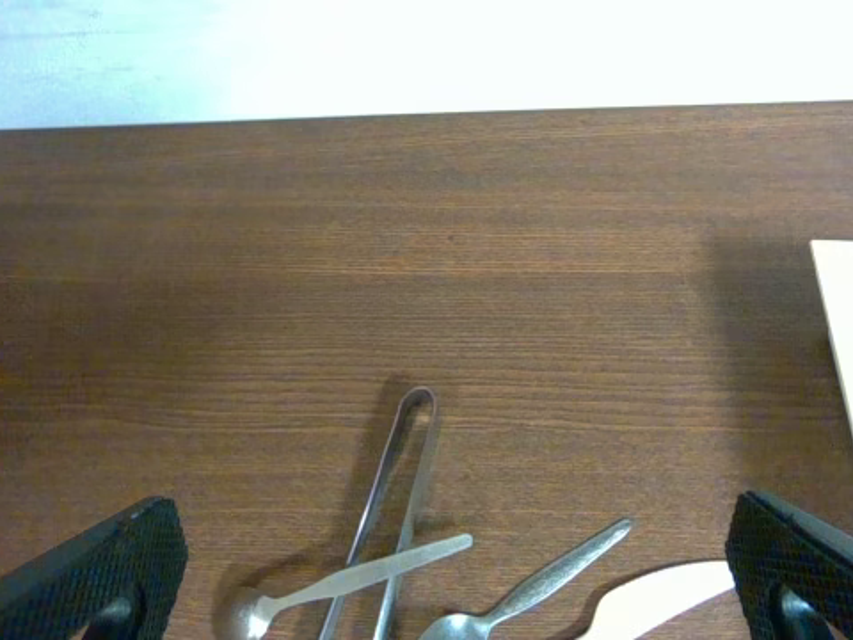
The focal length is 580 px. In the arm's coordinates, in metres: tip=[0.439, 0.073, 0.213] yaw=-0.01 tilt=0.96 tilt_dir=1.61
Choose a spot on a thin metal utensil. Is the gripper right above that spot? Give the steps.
Thin metal utensil: pixel (420, 393)
Going straight down, the gripper lands at: (491, 599)
Gap right in the picture ≈ -0.039 m
Gap up in the picture ≈ 0.110 m
Picture right, in the arm's axes = (cos(yaw), sin(yaw)) = (cos(-0.01), sin(-0.01)) = (1.000, -0.010)
Picture up, in the arm's axes = (-sin(yaw), cos(yaw)) = (0.010, 1.000)
Move = gap right × picture right + gap up × picture up = -0.039 × (1.000, -0.010) + 0.110 × (0.010, 1.000) = (-0.038, 0.110) m
Goal = tip + move = (0.439, 0.073) + (-0.038, 0.110) = (0.401, 0.183) m
Length of the move = √((-0.038)² + 0.110²) = 0.116 m
Lined up (within 0.02 m)? 0.116 ≥ 0.02, so no
